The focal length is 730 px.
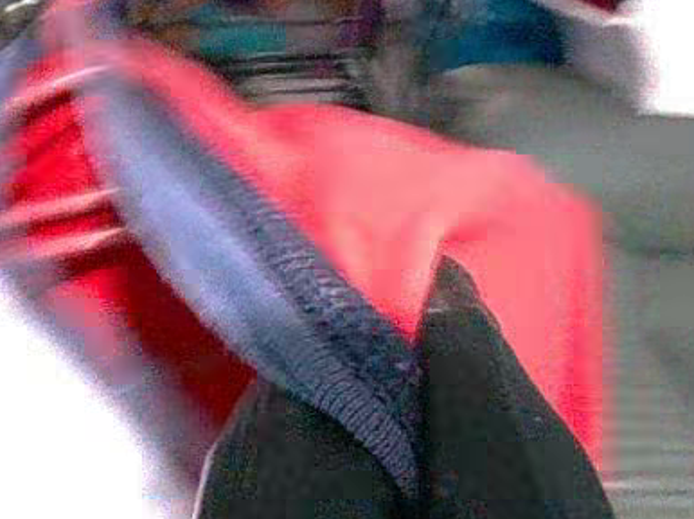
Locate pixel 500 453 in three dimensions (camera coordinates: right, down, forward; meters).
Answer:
(0.013, 0.016, 0.062)

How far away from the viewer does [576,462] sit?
0.07 m

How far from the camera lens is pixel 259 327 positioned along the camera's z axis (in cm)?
6.9

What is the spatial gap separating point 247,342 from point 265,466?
1.3cm

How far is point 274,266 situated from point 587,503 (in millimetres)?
36

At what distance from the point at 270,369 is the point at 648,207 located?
845 millimetres

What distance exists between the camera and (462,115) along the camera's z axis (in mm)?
953

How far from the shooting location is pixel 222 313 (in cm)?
7.3

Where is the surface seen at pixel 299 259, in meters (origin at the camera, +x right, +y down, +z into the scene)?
(-0.005, 0.000, 0.073)

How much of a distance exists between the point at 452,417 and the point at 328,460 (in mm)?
12

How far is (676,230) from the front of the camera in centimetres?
84.2

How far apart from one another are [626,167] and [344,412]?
845 mm

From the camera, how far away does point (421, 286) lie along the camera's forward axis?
0.08 metres

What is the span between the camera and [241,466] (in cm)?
6.1

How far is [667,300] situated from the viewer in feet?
2.71

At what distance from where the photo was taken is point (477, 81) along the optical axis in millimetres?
995

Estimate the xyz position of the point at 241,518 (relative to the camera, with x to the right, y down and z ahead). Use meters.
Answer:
(-0.008, 0.020, 0.057)
